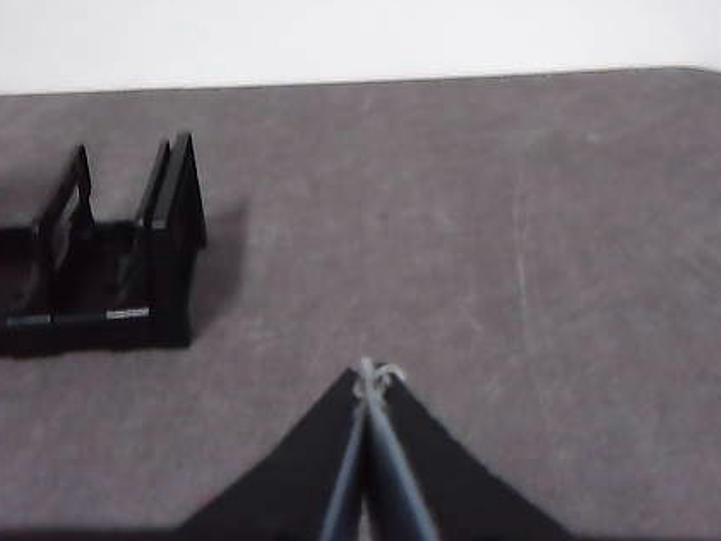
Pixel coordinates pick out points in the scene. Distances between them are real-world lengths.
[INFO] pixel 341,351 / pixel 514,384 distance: 4 in
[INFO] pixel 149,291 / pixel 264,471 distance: 13 in
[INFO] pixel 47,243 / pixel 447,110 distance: 16 in
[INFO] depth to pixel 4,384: 16 in
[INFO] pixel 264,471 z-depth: 4 in
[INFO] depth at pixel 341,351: 16 in
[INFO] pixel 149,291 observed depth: 16 in
